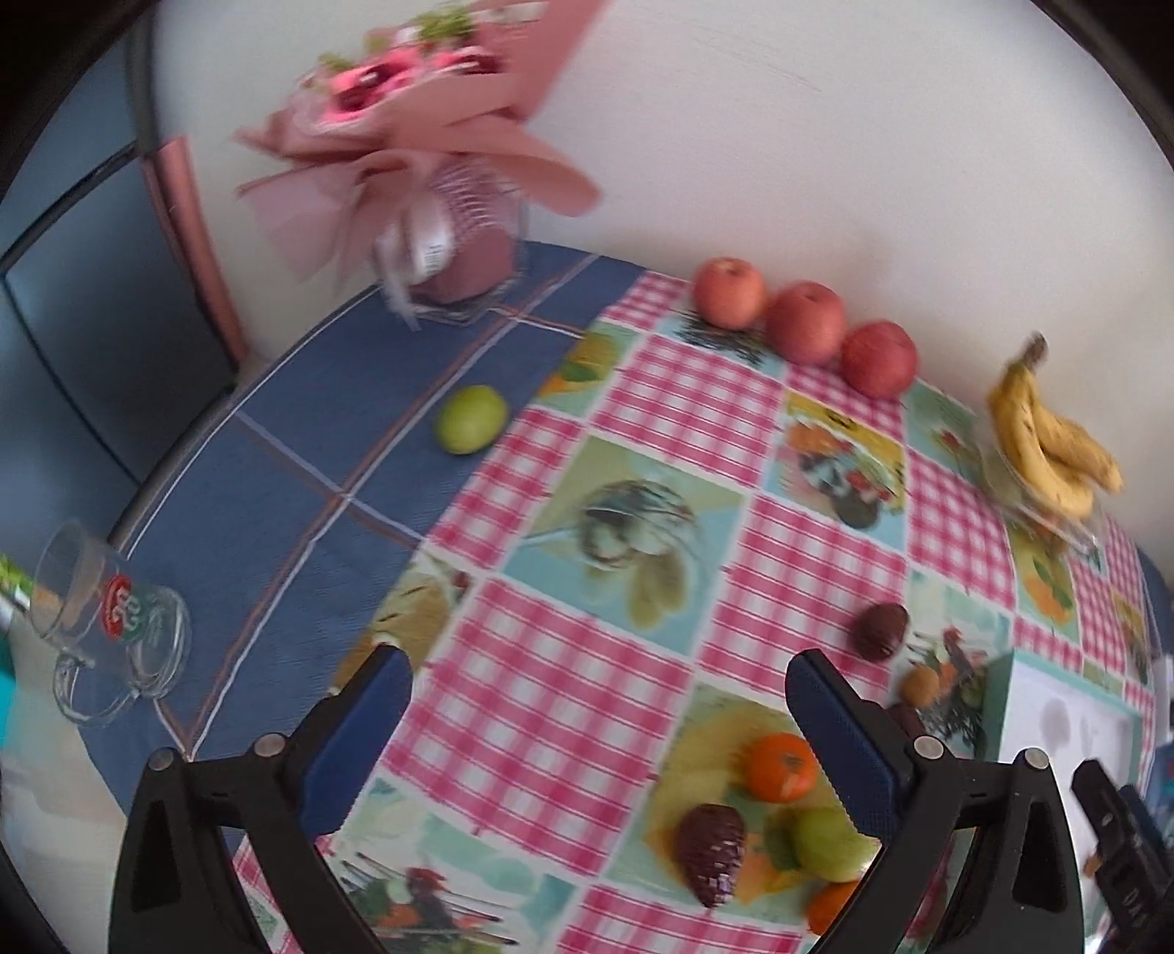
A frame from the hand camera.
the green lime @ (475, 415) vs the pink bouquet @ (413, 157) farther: green lime
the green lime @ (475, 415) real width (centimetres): 5
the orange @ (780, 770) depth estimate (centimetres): 17
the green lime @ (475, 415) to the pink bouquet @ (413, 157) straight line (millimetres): 168
